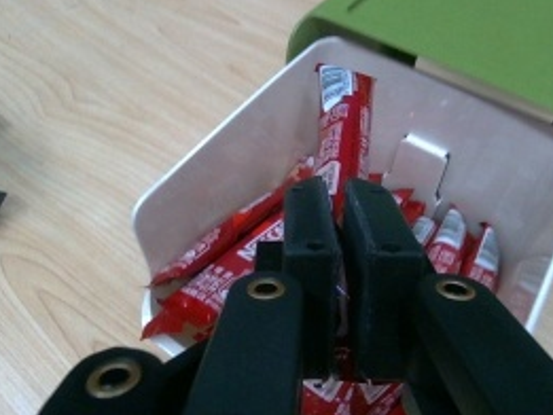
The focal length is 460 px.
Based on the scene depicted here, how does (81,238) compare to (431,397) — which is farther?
(81,238)

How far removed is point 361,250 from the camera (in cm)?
8.2

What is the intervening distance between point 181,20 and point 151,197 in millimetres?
317

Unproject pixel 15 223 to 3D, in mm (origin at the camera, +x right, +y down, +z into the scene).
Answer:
(-169, 10, 302)

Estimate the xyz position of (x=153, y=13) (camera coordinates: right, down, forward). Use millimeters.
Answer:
(-118, -187, 440)

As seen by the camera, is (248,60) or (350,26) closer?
(350,26)

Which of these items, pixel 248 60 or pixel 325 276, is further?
pixel 248 60

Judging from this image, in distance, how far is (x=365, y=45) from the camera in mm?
212

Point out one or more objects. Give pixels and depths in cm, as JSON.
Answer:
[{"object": "white box", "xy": [176, 181], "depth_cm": 18.0}]

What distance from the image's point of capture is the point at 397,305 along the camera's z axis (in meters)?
0.078

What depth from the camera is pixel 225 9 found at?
443 mm

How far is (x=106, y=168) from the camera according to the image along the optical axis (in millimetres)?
328

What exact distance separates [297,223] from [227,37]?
0.367 m

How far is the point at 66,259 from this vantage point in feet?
0.939

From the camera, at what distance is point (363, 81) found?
0.725 ft

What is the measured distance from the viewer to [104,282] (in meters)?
0.277

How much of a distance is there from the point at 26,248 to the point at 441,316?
0.289 meters

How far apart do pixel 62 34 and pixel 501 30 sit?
376mm
